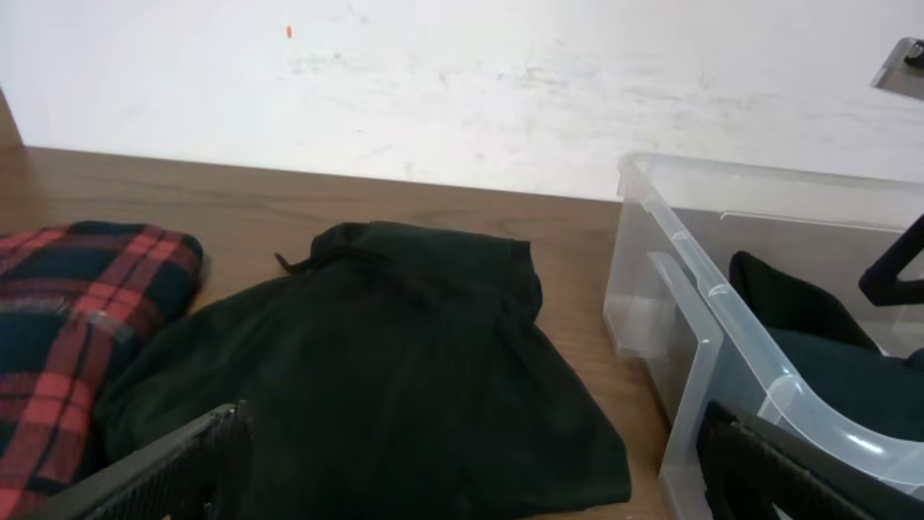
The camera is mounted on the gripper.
Would the black garment at (428, 418) be close enough for the gripper if its fingertips can move just 33 cm?
yes
For the plaid cloth at (97, 276) to end up at the black garment at (428, 418), does it shift right or left?
right
The black garment at (428, 418) stays where it is. Does the plaid cloth at (97, 276) need to move up or down in the image to get there?
down
